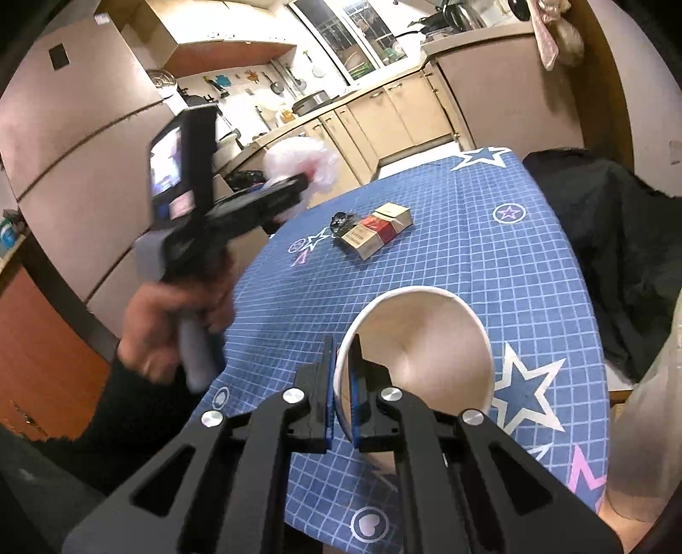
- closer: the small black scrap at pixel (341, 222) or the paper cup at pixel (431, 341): paper cup
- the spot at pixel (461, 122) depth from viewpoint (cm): 77.9
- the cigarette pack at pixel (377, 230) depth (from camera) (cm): 32.6
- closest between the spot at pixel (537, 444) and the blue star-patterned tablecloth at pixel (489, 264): spot at pixel (537, 444)
